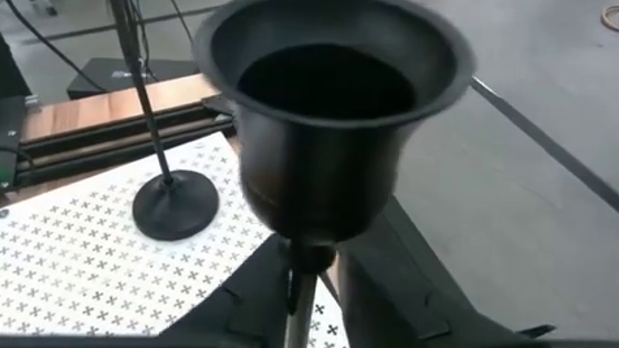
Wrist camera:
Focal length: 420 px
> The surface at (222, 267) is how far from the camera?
11.6 inches
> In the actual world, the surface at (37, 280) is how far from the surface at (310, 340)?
7.7 inches
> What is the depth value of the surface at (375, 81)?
3.4 inches
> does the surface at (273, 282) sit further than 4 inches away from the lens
No
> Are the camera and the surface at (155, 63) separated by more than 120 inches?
No
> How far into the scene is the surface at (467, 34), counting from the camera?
103.8 inches
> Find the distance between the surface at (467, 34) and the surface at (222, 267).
106.5 inches
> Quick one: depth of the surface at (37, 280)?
11.1 inches
